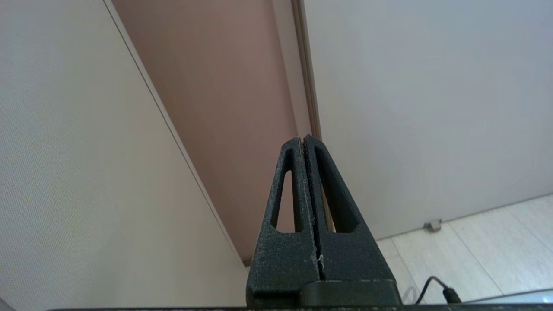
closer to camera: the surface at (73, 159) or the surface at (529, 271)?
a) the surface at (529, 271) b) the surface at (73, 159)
b
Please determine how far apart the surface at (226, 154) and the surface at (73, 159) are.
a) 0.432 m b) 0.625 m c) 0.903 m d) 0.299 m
a
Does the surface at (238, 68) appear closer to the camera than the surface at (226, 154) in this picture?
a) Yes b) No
a
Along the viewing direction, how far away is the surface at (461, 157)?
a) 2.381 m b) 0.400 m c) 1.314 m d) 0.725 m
d
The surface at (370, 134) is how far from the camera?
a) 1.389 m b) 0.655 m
b
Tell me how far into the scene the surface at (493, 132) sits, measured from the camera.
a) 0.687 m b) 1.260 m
a
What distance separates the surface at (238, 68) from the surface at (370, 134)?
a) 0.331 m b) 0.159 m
a
